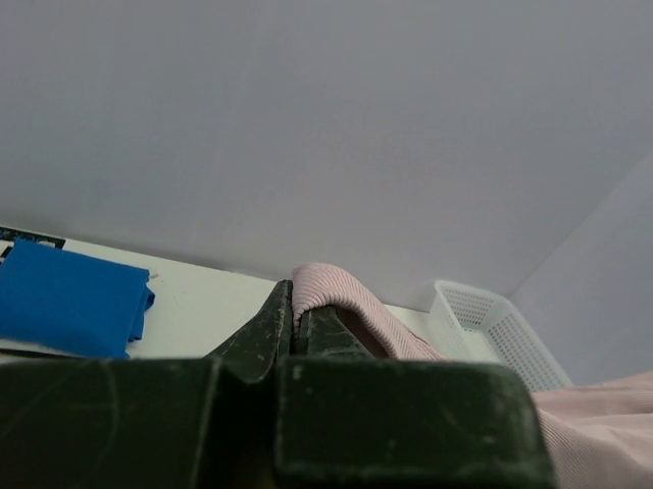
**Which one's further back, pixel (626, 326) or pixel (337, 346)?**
Pixel (626, 326).

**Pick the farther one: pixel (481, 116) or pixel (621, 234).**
Pixel (621, 234).

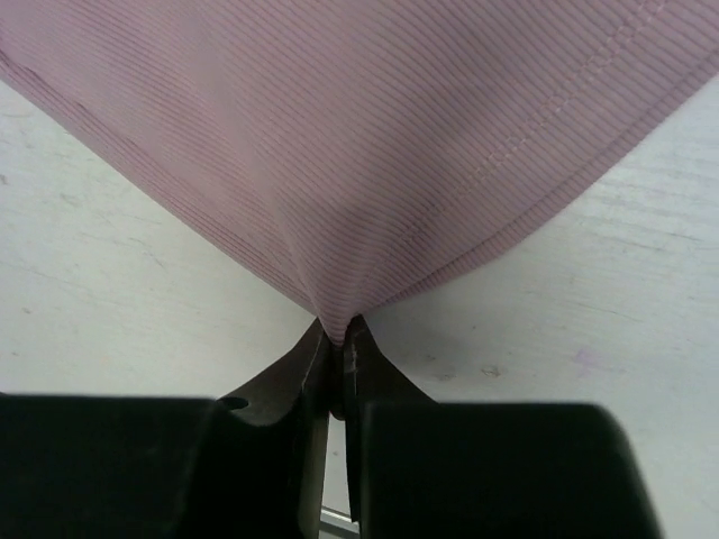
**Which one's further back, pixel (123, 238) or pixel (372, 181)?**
Pixel (123, 238).

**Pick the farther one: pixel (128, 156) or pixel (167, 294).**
Pixel (167, 294).

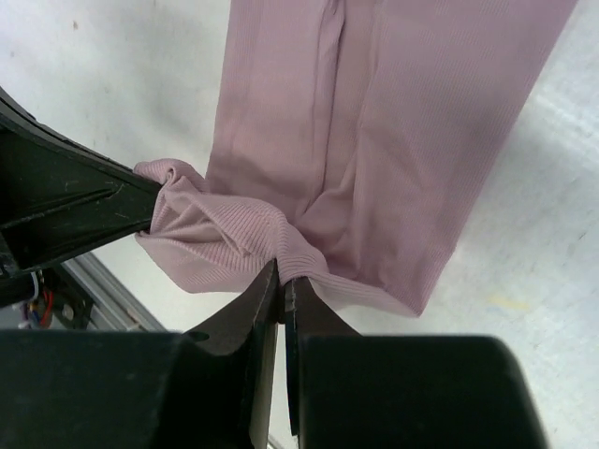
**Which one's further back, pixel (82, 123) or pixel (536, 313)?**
Pixel (82, 123).

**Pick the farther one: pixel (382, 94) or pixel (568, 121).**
Pixel (382, 94).

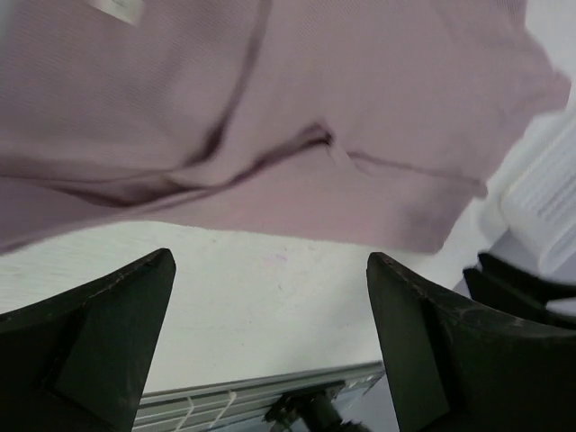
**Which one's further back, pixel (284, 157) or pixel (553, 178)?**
Pixel (553, 178).

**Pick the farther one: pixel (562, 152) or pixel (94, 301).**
Pixel (562, 152).

